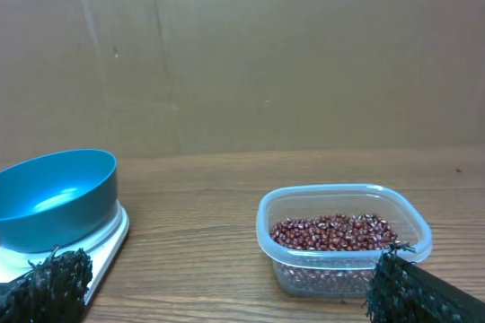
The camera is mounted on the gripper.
Project the fingertip-to-blue bowl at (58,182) vector onto the approach axis: how long is it? -> 30.1 cm
how far left or right do the fingers have to go to be in line with the scale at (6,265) -> 26.5 cm to the left
What direction, left or right, puts the gripper in line with the blue bowl? -> Left
How far must I push the gripper forward so the fingertips line up with the scale? -> 18.0 cm
